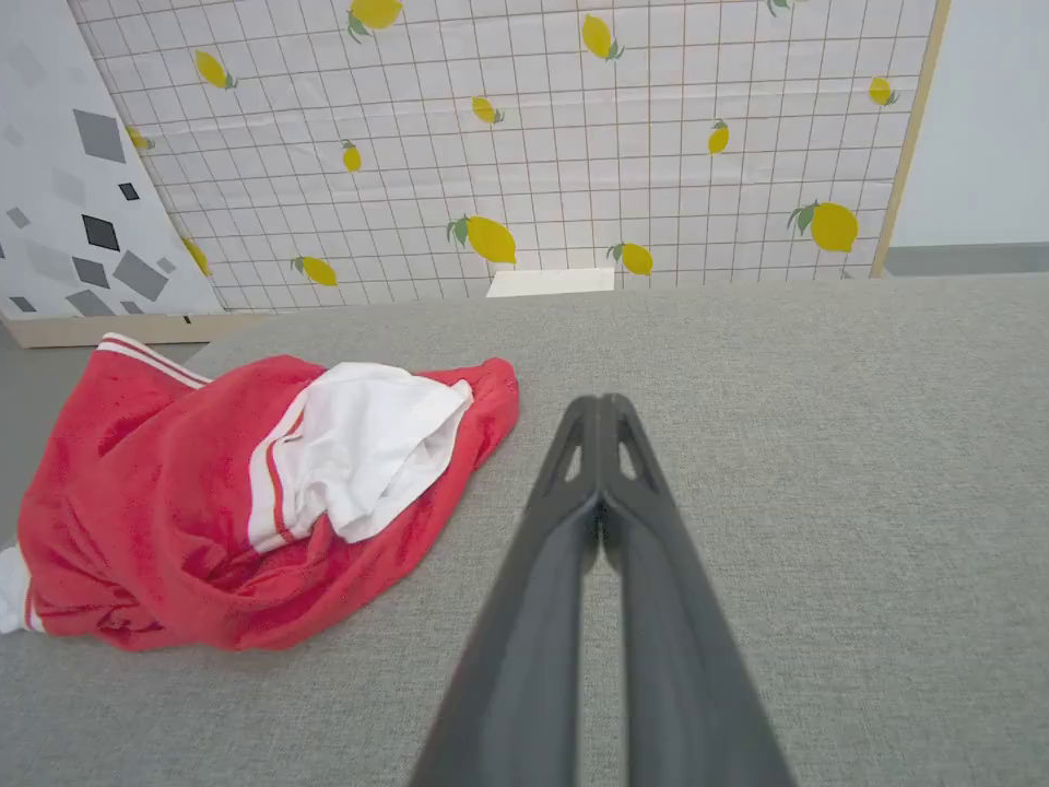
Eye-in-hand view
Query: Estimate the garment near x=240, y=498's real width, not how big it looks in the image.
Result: About 194 mm.
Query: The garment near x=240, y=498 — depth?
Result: About 221 mm.
